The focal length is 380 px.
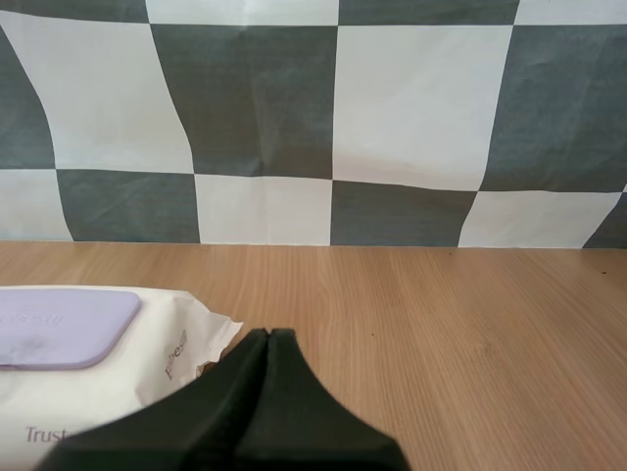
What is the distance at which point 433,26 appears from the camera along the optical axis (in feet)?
1.066

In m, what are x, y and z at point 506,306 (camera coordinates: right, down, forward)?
(0.186, 0.066, 0.368)

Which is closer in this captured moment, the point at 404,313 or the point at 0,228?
the point at 404,313

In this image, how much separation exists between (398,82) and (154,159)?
269 millimetres

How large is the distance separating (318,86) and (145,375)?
0.274 m

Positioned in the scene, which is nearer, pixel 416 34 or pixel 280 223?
pixel 416 34

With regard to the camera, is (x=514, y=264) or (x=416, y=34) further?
(x=514, y=264)

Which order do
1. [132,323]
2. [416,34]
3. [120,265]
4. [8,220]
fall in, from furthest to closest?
1. [8,220]
2. [120,265]
3. [416,34]
4. [132,323]

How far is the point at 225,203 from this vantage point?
439 millimetres

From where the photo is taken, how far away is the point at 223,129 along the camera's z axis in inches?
15.11

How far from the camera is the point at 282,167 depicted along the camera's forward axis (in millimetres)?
412

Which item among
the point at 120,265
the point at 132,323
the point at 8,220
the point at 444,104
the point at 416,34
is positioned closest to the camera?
the point at 132,323

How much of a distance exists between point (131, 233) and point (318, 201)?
0.228 m

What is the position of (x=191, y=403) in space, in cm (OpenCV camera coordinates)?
(-2.2, 2.9, 6.7)

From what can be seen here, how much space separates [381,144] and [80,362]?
0.310 meters

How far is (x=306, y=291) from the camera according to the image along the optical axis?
38.1cm

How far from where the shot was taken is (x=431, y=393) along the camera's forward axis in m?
0.279

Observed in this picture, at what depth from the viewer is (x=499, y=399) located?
0.904ft

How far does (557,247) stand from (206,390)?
507 millimetres

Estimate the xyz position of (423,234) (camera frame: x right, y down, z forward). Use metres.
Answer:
(0.129, -0.006, 0.455)

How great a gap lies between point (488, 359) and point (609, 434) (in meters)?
0.086

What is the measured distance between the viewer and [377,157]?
393 mm

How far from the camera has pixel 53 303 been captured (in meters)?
0.235
